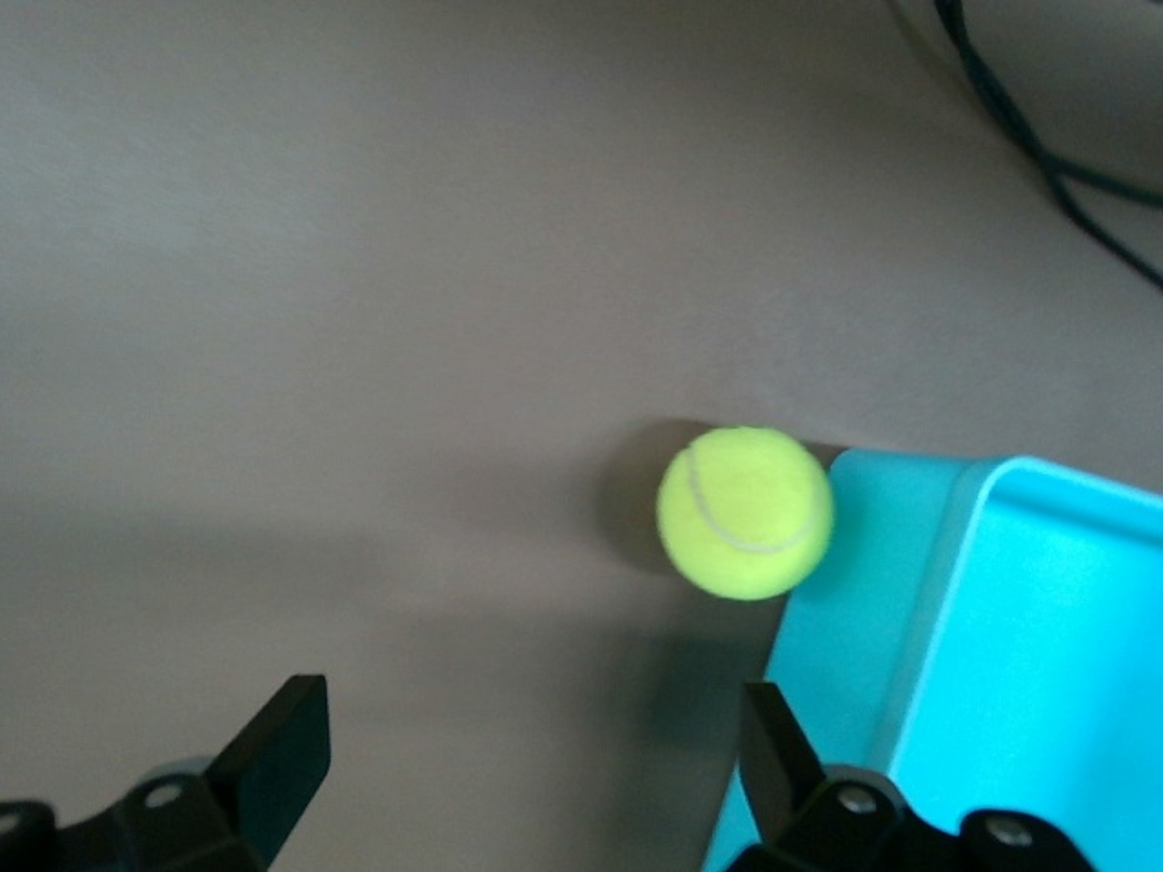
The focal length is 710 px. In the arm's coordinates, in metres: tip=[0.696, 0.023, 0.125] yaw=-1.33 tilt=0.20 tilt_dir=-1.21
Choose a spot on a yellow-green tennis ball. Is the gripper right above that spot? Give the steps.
Yellow-green tennis ball: pixel (745, 495)
Where the gripper would land: (496, 558)
Error right in the image ≈ 0.087 m
Error up in the image ≈ 0.030 m
Image right, in the arm's axes = (cos(yaw), sin(yaw)) = (cos(-1.33), sin(-1.33)) = (0.238, -0.971)
Image up, in the arm's axes = (-sin(yaw), cos(yaw)) = (0.971, 0.238)
Move = error right * image right + error up * image up = 0.087 * (0.238, -0.971) + 0.030 * (0.971, 0.238) = (0.050, -0.077) m
Goal = tip + move = (0.696, 0.023) + (0.050, -0.077) = (0.746, -0.054) m
Distance to move = sqrt(0.050^2 + (-0.077)^2) = 0.092 m
Lined up (within 0.02 m)? 0.092 >= 0.02, so no
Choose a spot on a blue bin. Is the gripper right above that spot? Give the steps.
Blue bin: pixel (967, 653)
Where the gripper would land: (496, 558)
Error right in the image ≈ 0.229 m
Error up in the image ≈ -0.065 m
Image right, in the arm's axes = (cos(yaw), sin(yaw)) = (cos(-1.33), sin(-1.33)) = (0.238, -0.971)
Image up, in the arm's axes = (-sin(yaw), cos(yaw)) = (0.971, 0.238)
Move = error right * image right + error up * image up = 0.229 * (0.238, -0.971) + (-0.065) * (0.971, 0.238) = (-0.009, -0.238) m
Goal = tip + move = (0.696, 0.023) + (-0.009, -0.238) = (0.687, -0.215) m
Distance to move = sqrt((-0.009)^2 + (-0.238)^2) = 0.238 m
Lined up (within 0.02 m)? 0.238 >= 0.02, so no
